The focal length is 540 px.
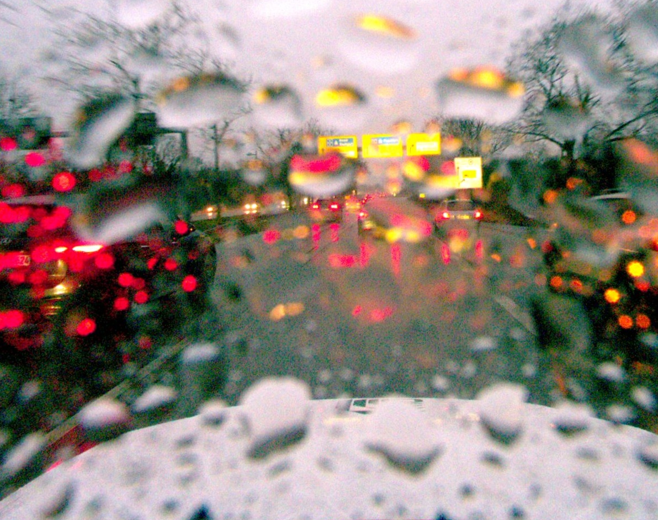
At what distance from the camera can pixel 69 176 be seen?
62805 mm

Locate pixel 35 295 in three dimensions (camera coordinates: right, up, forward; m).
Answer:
(-2.58, -0.28, 5.05)

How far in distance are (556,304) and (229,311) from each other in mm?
4677

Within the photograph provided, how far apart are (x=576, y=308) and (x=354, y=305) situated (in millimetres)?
40734

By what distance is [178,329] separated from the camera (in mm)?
6734

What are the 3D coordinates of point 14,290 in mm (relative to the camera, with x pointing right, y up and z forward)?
(-2753, -232, 5029)

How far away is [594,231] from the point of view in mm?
6802

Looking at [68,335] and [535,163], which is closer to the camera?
[68,335]

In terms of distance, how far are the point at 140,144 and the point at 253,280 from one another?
14.7 meters

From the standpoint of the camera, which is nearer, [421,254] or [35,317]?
[35,317]

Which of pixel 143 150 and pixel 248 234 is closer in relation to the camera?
pixel 143 150

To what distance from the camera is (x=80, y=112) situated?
1963 centimetres

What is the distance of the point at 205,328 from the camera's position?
22.3 ft

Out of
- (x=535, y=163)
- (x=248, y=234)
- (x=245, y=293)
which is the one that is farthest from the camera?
(x=535, y=163)

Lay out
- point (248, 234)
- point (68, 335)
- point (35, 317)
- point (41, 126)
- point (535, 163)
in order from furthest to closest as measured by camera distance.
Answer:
point (535, 163), point (41, 126), point (248, 234), point (68, 335), point (35, 317)

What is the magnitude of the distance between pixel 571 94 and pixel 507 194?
20.6 meters

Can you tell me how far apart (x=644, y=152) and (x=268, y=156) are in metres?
38.2

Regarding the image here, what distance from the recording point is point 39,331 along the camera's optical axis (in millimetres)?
5051

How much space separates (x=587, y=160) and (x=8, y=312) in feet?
106

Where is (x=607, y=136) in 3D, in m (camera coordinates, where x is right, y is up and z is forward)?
(14.25, 6.24, 25.77)

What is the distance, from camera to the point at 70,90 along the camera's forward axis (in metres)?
19.7

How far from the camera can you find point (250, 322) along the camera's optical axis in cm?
705

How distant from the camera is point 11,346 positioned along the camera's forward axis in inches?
197
